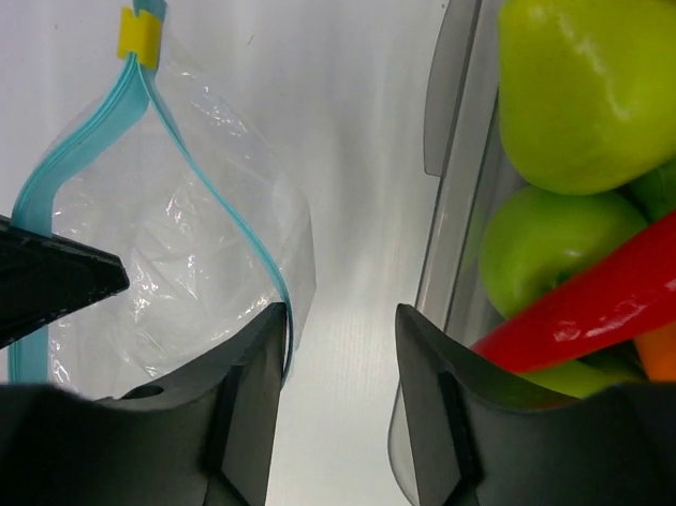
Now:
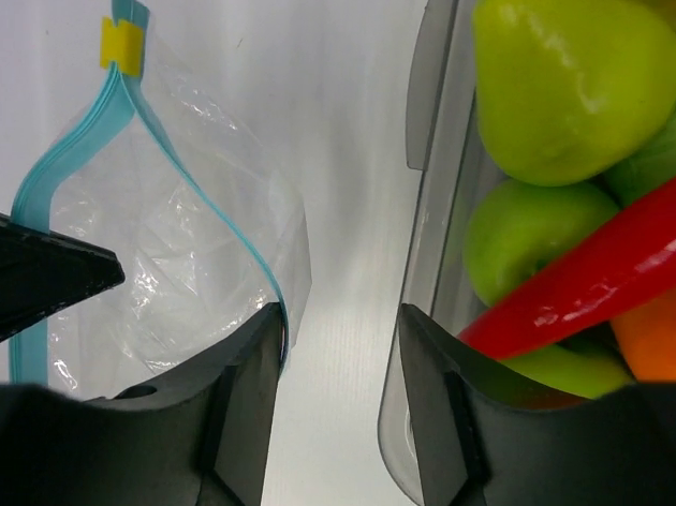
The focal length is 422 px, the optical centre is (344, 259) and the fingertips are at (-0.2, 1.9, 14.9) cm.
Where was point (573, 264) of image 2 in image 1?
[598, 279]
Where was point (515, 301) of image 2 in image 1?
[534, 314]
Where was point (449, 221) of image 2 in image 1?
[467, 227]
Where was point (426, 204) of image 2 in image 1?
[444, 208]
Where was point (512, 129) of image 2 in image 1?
[536, 134]
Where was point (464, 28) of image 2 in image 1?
[487, 28]
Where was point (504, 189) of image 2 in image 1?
[523, 196]
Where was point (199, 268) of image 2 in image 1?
[199, 271]
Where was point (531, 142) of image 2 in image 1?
[556, 149]
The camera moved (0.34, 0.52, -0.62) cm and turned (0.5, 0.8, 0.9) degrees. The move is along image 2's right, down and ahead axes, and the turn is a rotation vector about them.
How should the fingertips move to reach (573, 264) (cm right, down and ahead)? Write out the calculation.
Match in image 1: (598, 279)
Lens distortion: small, but the shift is too small to rely on once the turn is undone
Estimated depth ≈ 16.2 cm
Right of the camera = (x − centre x) × depth ÷ focal length = (573 − 344) × 16.2 ÷ 422 = 8.8 cm
Down from the camera = (y − centre y) × depth ÷ focal length = (264 − 259) × 16.2 ÷ 422 = 0.2 cm
Offset = (right, down, depth) − fingertips = (8.8, 0.2, 16.2) − (-0.2, 1.9, 14.9) = (9.0, -1.7, 1.3) cm
Would closing now pinch that exact spot? no
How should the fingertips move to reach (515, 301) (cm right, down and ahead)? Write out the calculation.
Match in image 1: (534, 314)
Lens distortion: small, but the shift is too small to rely on once the turn is undone
Estimated depth ≈ 18.2 cm
Right of the camera = (x − centre x) × depth ÷ focal length = (515 − 344) × 18.2 ÷ 422 = 7.4 cm
Down from the camera = (y − centre y) × depth ÷ focal length = (301 − 259) × 18.2 ÷ 422 = 1.8 cm
Offset = (right, down, depth) − fingertips = (7.4, 1.8, 18.2) − (-0.2, 1.9, 14.9) = (7.6, -0.1, 3.3) cm
Would closing now pinch that exact spot? no
